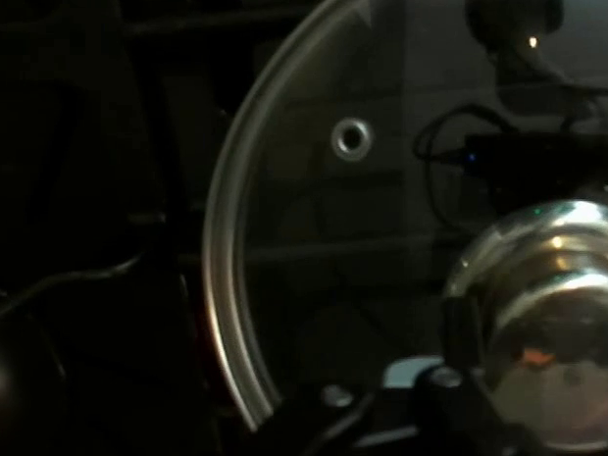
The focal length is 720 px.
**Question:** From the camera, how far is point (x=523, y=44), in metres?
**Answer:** 0.182 metres.

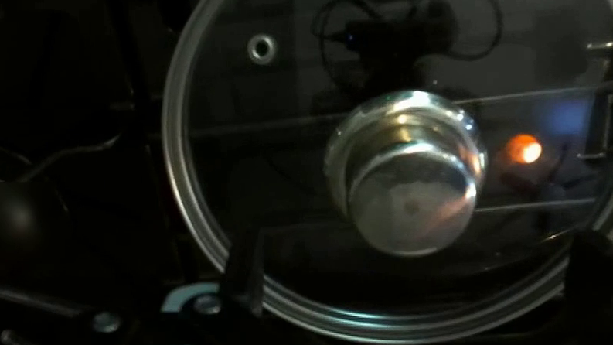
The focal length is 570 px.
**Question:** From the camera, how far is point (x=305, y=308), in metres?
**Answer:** 0.270 metres.

